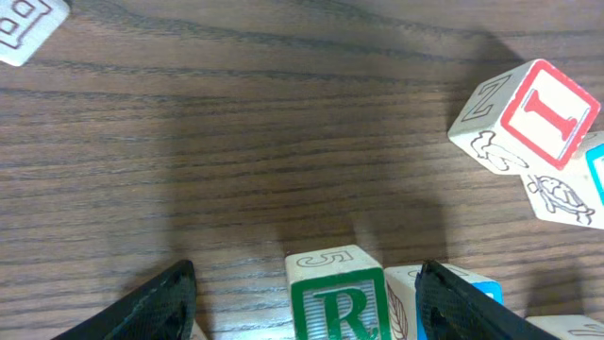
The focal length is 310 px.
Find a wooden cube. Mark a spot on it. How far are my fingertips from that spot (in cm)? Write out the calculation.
Where the fingertips would meet: pixel (301, 279), depth ≈ 9.5 cm
Wooden cube: pixel (336, 286), depth ≈ 9.4 cm
Ahead = object depth − fingertip depth = 9.4 − 9.5 = -0.1 cm
Right of the fingertips ≈ 1.1 cm
Down from the fingertips ≈ 0.2 cm
Distance = √(ahead² + right² + down²) = √((-0.1)² + 1.1² + 0.2²) = 1.1 cm
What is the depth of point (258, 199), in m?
0.12
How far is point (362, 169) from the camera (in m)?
0.13
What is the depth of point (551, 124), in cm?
10.4
